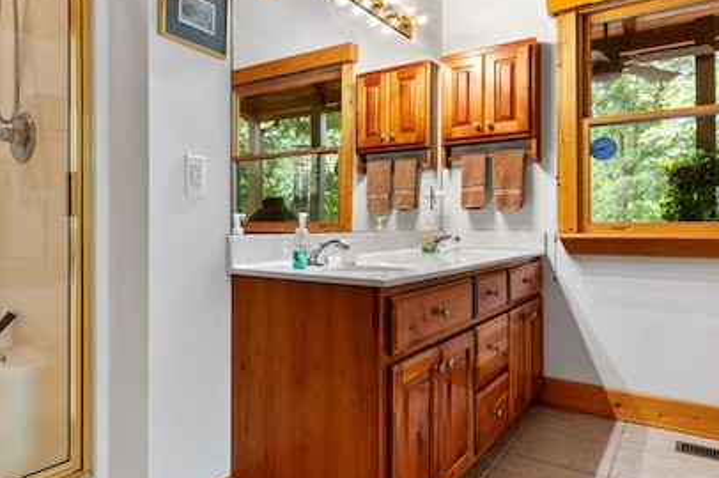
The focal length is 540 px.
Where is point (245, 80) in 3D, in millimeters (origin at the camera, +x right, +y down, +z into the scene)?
(-413, -568, 1860)

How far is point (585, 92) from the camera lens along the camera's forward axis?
3093mm

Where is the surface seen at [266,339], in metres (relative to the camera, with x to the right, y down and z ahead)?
(-0.31, 0.32, 1.73)

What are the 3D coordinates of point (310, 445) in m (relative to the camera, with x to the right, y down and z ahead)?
(-0.16, 0.62, 1.63)

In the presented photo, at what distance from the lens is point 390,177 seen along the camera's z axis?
2759 mm

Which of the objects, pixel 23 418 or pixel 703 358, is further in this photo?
pixel 703 358

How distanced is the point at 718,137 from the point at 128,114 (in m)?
2.73

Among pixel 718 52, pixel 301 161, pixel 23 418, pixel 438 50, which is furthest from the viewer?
pixel 438 50

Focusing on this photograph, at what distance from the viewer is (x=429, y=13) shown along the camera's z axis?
3.29m

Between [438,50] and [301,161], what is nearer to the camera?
[301,161]

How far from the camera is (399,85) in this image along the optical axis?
2.87 m

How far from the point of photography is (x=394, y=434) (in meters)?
1.55

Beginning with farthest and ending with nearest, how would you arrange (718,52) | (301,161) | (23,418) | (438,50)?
(438,50) > (718,52) > (301,161) > (23,418)

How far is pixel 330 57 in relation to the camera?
2.35m

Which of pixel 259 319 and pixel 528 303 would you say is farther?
pixel 528 303

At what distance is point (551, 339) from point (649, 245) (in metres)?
0.70

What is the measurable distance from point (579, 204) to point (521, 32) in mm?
1044

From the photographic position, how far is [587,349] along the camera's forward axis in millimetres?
3103

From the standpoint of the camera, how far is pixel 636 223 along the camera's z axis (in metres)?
2.99

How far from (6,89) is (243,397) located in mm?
1412

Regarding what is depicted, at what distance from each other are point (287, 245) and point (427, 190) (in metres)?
1.32

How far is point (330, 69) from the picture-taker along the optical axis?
2343 millimetres

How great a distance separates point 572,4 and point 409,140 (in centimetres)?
113
